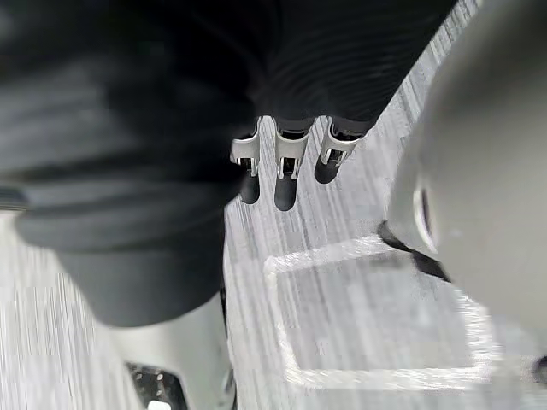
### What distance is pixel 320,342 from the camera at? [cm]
57.4 centimetres

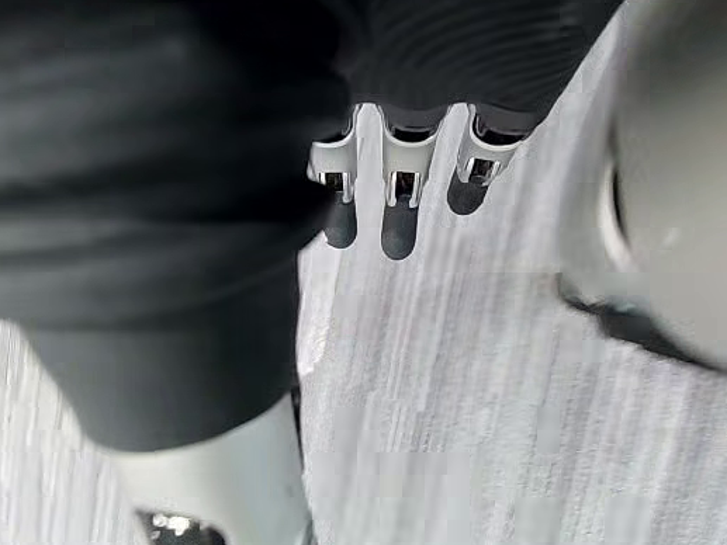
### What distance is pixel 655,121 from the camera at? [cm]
15.0 centimetres

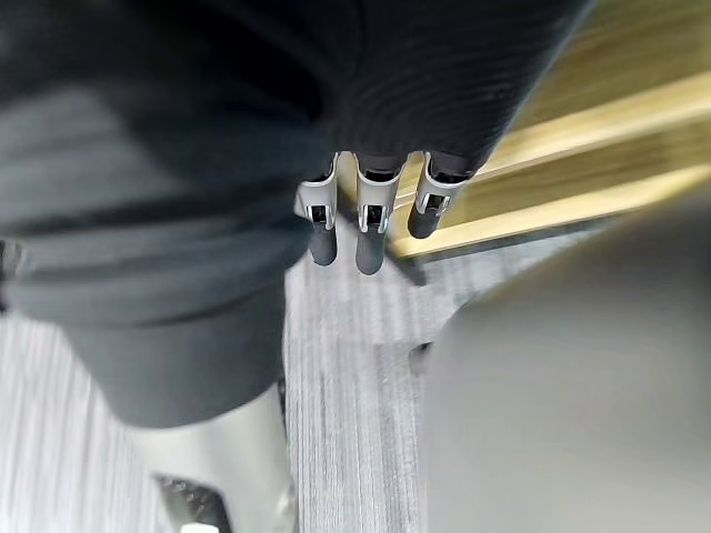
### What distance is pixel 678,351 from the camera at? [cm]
8.8 centimetres

